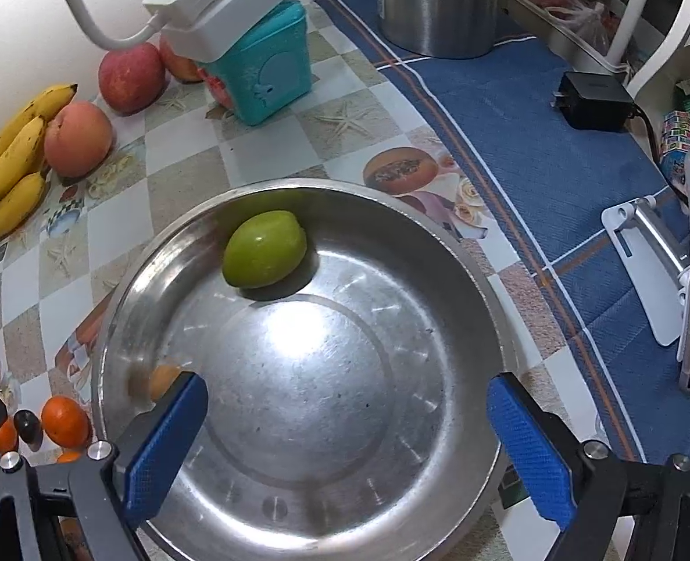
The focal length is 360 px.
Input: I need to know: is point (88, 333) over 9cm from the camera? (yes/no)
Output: Yes.
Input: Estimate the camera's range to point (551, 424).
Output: It's 7.6cm away.
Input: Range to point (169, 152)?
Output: 25.8cm or so.
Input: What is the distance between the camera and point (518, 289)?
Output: It's roughly 20.0cm from the lens.
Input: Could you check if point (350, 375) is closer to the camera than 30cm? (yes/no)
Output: Yes.
